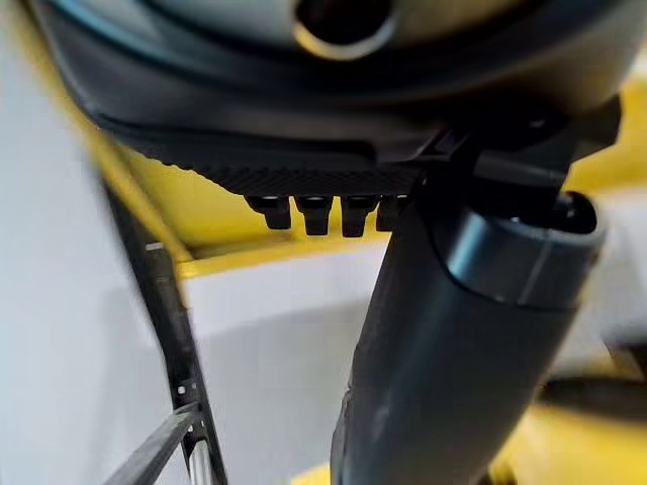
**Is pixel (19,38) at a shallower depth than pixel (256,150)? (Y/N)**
N

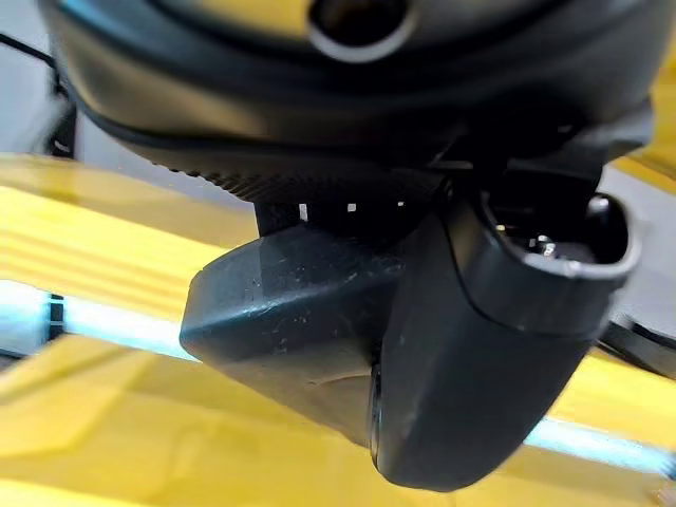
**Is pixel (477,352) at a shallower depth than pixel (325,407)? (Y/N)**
Y

